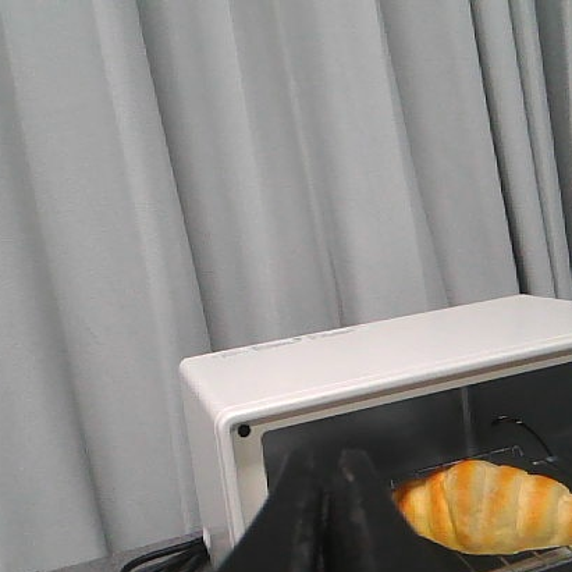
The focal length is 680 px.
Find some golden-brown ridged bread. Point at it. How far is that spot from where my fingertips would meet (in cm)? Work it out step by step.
Where the fingertips would meet: pixel (322, 501), depth ≈ 11.6 cm
Golden-brown ridged bread: pixel (478, 507), depth ≈ 45.4 cm
Forward = object depth - fingertip depth = 45.4 - 11.6 = 33.8 cm
Right of the fingertips ≈ 10.1 cm
Down from the fingertips ≈ 9.9 cm
Distance = √(forward² + right² + down²) = √(33.8² + 10.1² + 9.9²) = 36.6 cm
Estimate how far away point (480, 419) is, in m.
0.621
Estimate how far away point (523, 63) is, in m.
0.814
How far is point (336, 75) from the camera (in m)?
0.725
